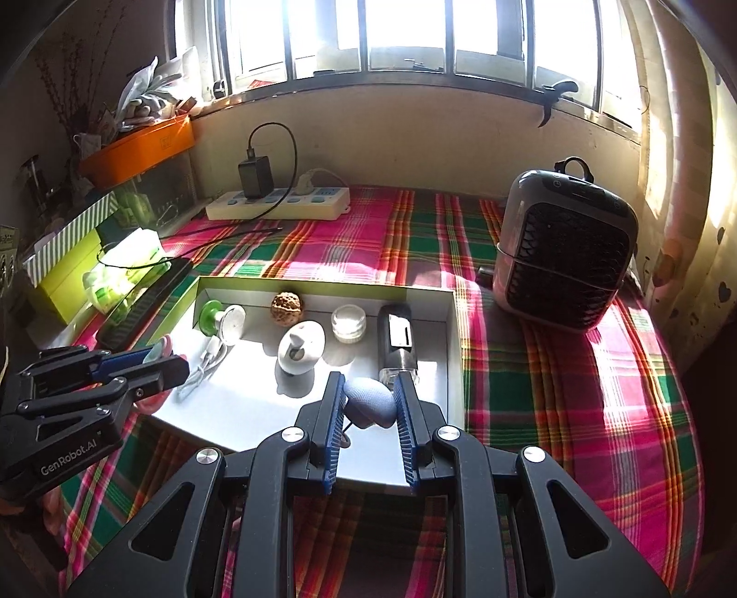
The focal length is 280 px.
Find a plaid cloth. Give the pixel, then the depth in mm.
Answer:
[552, 368], 194 mm

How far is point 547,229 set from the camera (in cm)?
17.0

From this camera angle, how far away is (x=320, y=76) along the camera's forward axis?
36.0 cm

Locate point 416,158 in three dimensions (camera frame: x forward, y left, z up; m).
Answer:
(0.434, -0.086, 0.258)

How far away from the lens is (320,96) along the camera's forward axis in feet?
1.262

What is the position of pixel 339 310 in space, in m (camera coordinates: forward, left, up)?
(0.225, 0.022, -0.002)

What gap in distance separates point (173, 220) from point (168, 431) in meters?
0.486

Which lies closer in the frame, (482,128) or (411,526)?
(411,526)

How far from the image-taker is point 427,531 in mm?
121

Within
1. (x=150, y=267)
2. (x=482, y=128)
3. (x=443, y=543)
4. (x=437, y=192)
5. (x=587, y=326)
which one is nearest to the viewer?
(x=443, y=543)

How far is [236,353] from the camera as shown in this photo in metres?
0.219

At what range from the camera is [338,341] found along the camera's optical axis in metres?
0.225

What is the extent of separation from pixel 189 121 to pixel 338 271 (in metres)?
0.471

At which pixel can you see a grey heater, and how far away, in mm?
(566, 262), 174 mm

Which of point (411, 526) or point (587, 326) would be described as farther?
point (587, 326)

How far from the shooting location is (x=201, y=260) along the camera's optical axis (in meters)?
0.338

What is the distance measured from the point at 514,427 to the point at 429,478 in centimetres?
13.7

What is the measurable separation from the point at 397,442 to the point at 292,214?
0.347 meters

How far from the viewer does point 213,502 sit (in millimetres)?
49
